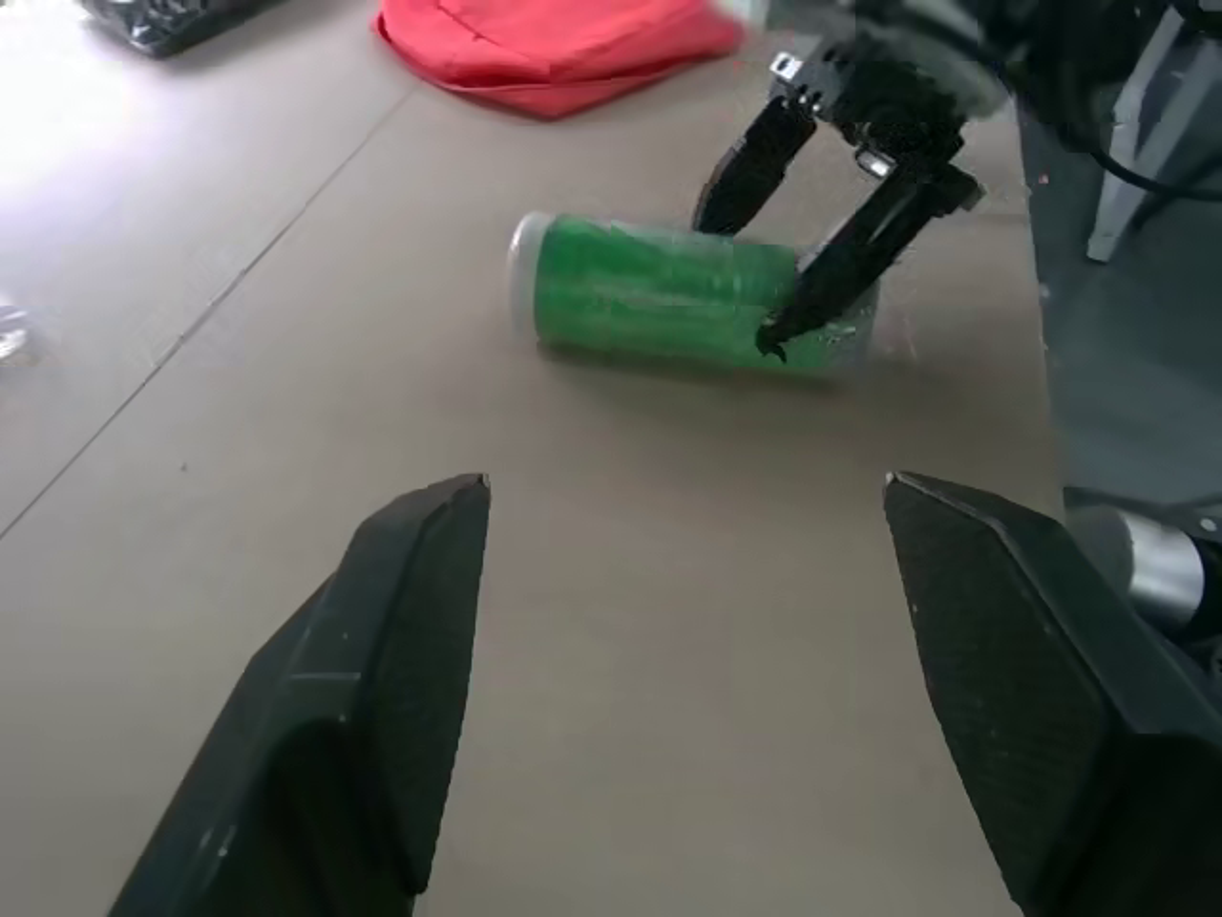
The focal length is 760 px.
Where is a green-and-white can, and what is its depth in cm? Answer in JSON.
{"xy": [608, 287], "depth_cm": 28.3}
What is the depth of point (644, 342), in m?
0.290
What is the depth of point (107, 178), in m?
0.411
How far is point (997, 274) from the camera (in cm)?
33.9
